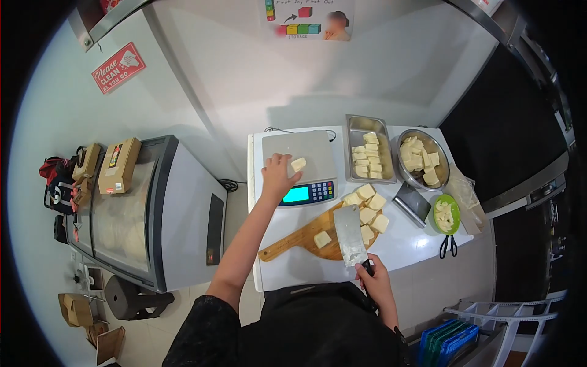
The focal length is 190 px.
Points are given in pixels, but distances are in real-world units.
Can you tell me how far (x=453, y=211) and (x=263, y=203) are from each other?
689mm

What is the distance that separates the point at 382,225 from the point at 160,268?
823 mm

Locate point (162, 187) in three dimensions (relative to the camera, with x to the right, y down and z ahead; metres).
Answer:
(-0.534, -0.028, 0.618)

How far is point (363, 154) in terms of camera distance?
2.019 ft

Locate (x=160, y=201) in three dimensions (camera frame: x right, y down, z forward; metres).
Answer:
(-0.534, 0.027, 0.604)

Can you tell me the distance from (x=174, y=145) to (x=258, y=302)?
71.4cm

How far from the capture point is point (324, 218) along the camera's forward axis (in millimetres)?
561

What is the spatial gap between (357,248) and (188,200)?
2.560 ft

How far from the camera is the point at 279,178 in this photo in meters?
0.446

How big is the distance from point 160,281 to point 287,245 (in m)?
0.553

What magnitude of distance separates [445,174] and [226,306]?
2.491 feet

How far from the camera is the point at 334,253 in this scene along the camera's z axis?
52.5 centimetres

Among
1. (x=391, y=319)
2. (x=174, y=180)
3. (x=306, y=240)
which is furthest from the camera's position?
(x=174, y=180)

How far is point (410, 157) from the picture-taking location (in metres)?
0.561

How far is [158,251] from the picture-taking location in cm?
56.4

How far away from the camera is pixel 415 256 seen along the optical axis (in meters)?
0.526

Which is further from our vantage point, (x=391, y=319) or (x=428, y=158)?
(x=428, y=158)

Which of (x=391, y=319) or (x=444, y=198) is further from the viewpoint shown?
(x=444, y=198)

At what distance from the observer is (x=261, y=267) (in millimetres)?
518

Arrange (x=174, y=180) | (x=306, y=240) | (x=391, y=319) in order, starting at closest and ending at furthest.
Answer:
1. (x=391, y=319)
2. (x=306, y=240)
3. (x=174, y=180)

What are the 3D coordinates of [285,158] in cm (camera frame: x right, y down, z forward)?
(-2.5, -9.5, 48.6)

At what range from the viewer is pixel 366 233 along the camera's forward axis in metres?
0.506

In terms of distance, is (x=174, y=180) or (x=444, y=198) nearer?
(x=444, y=198)
